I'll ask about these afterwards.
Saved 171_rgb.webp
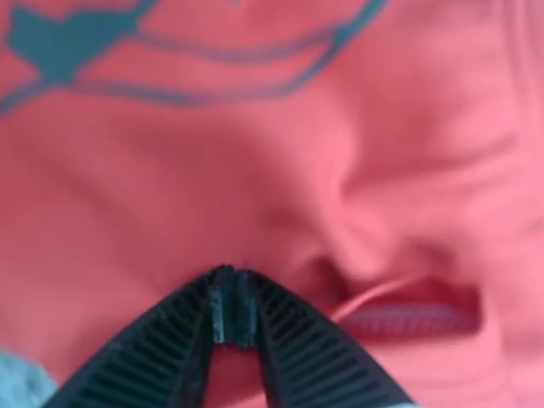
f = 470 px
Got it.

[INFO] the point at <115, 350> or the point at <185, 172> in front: The point at <115, 350>.
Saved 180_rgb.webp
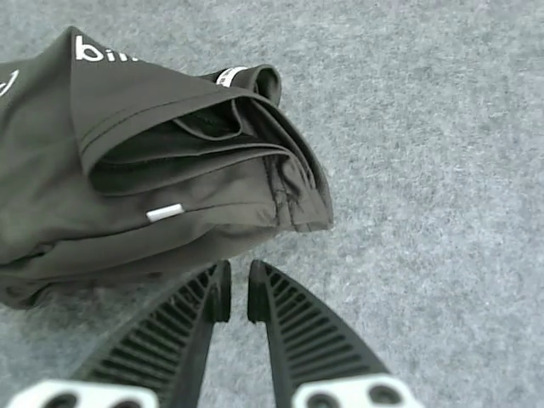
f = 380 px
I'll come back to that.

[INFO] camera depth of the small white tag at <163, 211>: 14.9cm.
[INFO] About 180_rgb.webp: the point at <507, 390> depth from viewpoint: 17.9cm.
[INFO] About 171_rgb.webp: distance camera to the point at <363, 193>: 12.8cm.
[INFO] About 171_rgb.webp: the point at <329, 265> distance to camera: 12.9cm.
